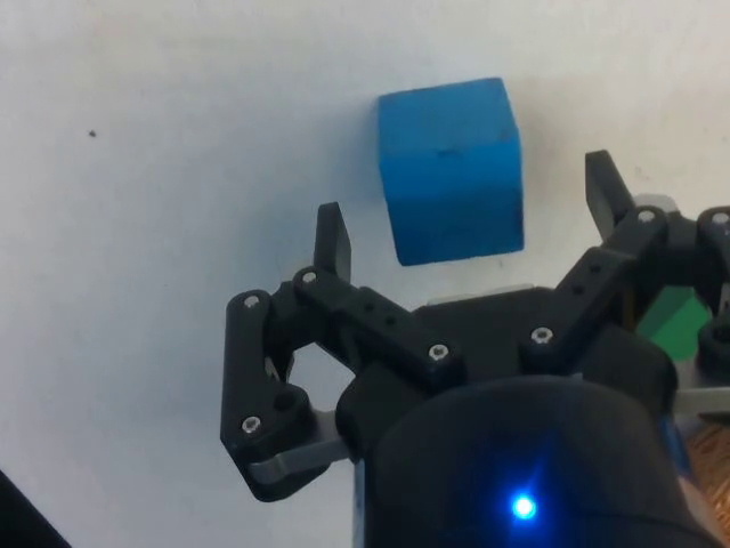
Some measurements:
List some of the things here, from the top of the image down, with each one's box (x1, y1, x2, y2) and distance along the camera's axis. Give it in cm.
1. blue cube: [379, 79, 524, 265]; 23.7 cm
2. green block: [636, 287, 712, 361]; 29.0 cm

